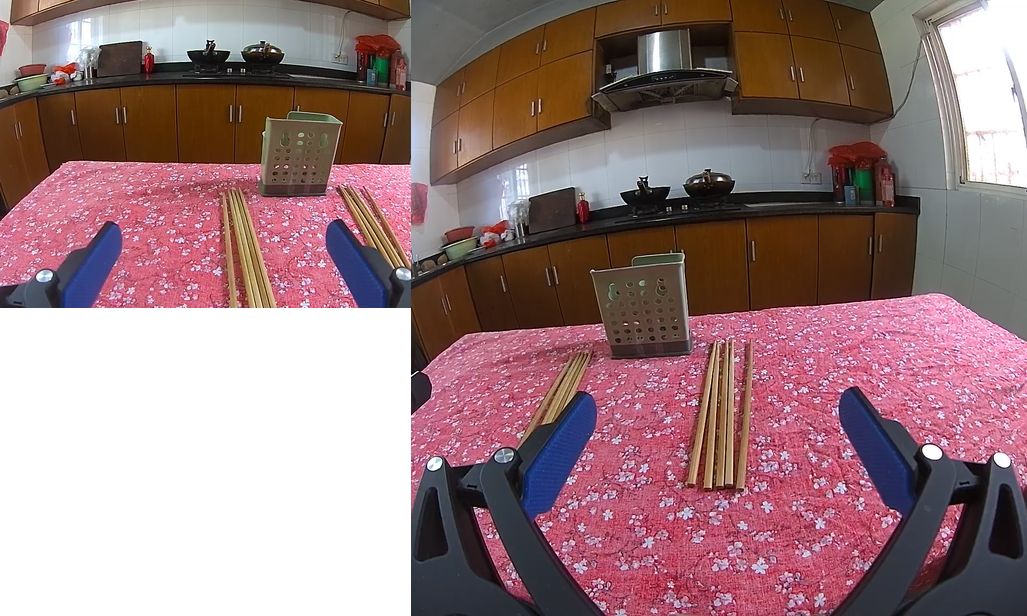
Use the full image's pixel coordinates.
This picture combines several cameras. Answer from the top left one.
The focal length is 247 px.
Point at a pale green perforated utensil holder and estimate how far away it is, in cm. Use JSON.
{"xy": [299, 154], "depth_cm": 40.6}
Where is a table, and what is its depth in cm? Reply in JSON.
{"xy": [107, 198], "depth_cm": 39.7}
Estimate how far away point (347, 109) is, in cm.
155.5
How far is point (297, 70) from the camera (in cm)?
199.8
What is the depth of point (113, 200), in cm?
39.4
